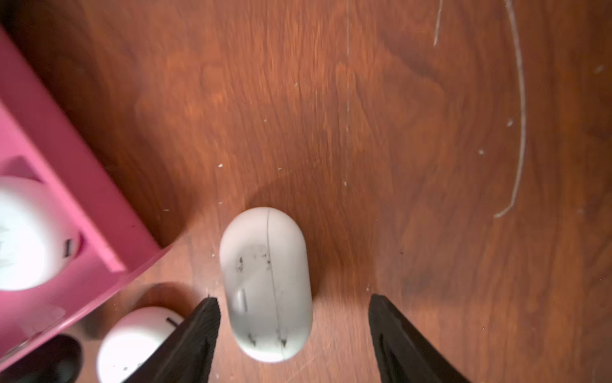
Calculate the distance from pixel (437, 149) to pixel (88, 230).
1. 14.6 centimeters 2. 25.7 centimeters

1

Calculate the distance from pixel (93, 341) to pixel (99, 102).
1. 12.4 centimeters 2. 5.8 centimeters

1

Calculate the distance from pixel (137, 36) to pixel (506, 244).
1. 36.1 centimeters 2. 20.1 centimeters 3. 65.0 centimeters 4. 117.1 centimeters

2

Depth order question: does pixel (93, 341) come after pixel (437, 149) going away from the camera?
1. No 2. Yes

2

